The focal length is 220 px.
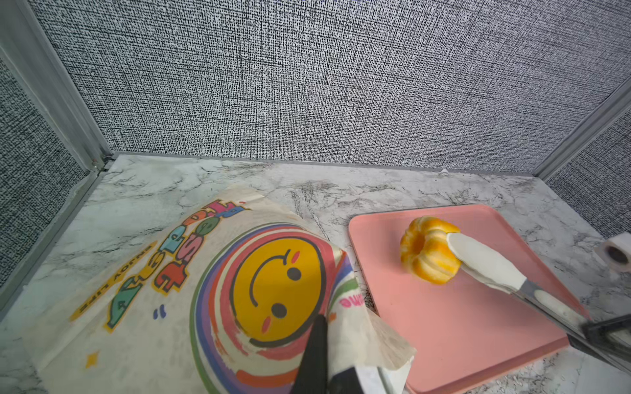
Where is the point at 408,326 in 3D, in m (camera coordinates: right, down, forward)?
(0.120, 0.169, 0.319)

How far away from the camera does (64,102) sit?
37.0cm

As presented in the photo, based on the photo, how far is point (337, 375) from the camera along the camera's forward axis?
0.218 feet

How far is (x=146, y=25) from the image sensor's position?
0.34 m

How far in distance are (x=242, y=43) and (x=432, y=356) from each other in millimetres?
541

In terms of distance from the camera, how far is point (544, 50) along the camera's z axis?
1.522ft

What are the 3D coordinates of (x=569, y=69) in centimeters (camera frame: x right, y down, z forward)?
(55.4, -28.5, 50.0)

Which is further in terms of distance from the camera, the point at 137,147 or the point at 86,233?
the point at 137,147

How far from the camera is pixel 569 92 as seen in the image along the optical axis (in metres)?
0.54

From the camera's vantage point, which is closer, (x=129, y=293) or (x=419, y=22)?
(x=129, y=293)

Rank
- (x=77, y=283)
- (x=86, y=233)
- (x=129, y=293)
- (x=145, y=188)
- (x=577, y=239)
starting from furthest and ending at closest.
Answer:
(x=577, y=239) → (x=145, y=188) → (x=86, y=233) → (x=77, y=283) → (x=129, y=293)

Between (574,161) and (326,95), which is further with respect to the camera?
(574,161)

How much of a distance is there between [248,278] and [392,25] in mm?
457

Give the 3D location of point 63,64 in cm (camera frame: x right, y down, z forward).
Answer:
(-42.2, -20.8, 35.6)

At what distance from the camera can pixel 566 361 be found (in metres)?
0.33

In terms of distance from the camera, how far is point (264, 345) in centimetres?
11.6

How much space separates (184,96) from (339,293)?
0.48 metres

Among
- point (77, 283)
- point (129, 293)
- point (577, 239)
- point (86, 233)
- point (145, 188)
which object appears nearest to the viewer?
point (129, 293)

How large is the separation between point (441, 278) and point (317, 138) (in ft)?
1.22

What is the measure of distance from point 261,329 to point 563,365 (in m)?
0.47

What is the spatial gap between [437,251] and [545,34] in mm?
504

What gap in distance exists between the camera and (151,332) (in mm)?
144

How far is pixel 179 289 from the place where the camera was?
15.6 cm
